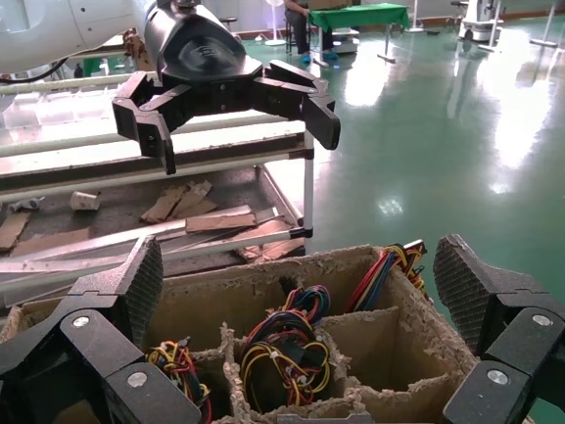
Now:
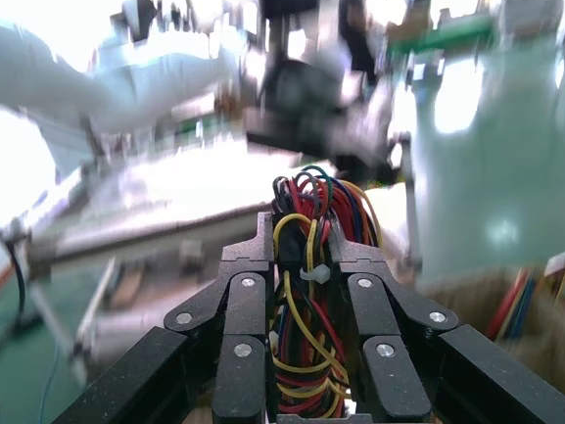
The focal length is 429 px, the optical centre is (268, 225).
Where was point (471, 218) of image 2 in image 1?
[364, 191]
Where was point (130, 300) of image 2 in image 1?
[10, 246]
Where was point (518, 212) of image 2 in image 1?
[405, 188]
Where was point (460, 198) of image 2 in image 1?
[357, 171]
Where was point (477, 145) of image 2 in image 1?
[379, 123]
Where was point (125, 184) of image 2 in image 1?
[12, 115]
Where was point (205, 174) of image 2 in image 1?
[105, 117]
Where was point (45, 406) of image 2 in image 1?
out of view
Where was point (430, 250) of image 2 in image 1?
[322, 219]
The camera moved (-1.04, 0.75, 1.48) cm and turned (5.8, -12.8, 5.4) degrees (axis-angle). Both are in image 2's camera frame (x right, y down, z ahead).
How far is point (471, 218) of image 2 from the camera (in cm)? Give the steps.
In image 1: (364, 191)
Lens distortion: small
Without the rotation = (364, 191) rotated by (-5.8, 12.8, -5.4) degrees = (469, 219)
Shift in x = 469 - 471 = -2 px, too small to triangulate
Depth ≈ 228.6 cm
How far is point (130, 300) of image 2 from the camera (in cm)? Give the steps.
In image 1: (10, 246)
Lens distortion: small
Without the rotation = (10, 246) rotated by (-5.8, 12.8, -5.4) degrees = (129, 304)
Shift in y = 304 - 300 = 4 px, too small to triangulate
Depth ≈ 149.7 cm
